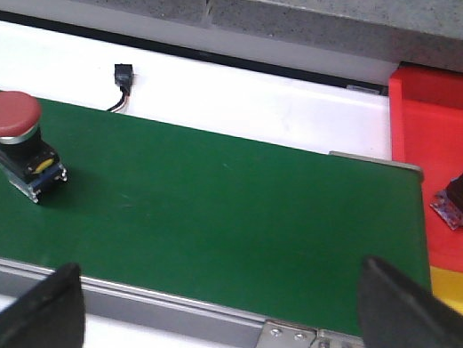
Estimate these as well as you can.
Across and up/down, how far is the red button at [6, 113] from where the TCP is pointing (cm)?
13.2 to the left and 1.2 up

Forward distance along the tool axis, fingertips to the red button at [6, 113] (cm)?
16.2

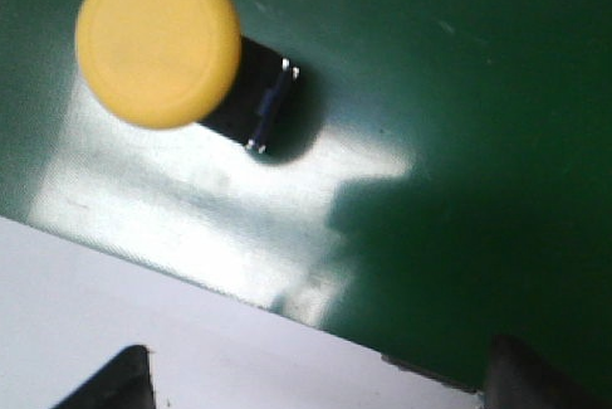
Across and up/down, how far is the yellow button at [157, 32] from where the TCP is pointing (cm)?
3.8 to the left and 6.2 up

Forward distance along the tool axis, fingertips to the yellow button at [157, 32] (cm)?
4.2

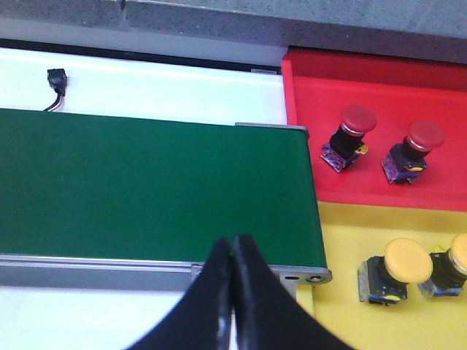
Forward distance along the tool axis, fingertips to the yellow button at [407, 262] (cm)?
14.7

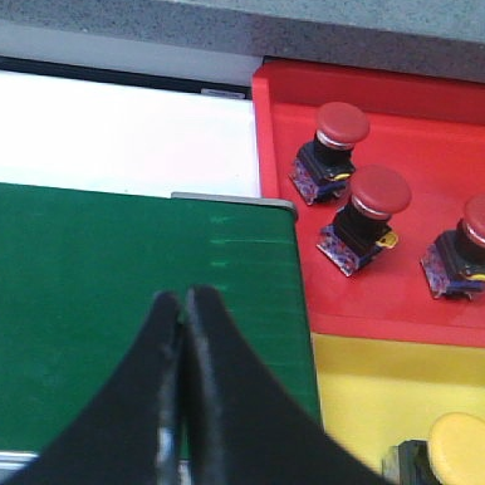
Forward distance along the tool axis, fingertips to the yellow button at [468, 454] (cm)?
12.3

